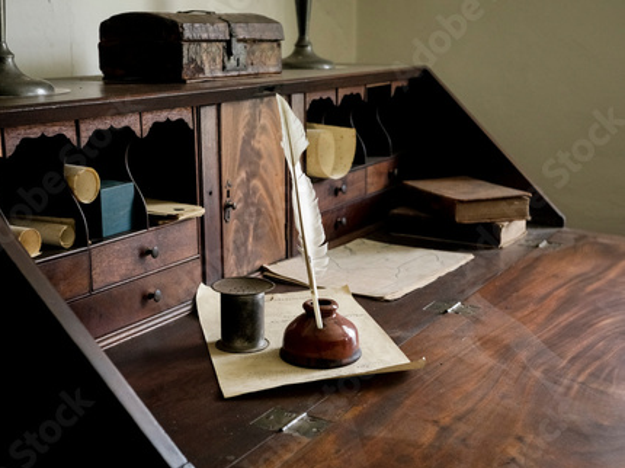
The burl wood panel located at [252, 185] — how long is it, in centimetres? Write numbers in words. twenty-one centimetres
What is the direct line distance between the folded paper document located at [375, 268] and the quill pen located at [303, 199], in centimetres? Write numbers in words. thirty-four centimetres
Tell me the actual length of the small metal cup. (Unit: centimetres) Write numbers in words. eight centimetres
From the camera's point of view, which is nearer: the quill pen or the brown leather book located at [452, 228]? the quill pen
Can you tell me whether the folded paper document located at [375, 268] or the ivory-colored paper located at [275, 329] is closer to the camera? the ivory-colored paper
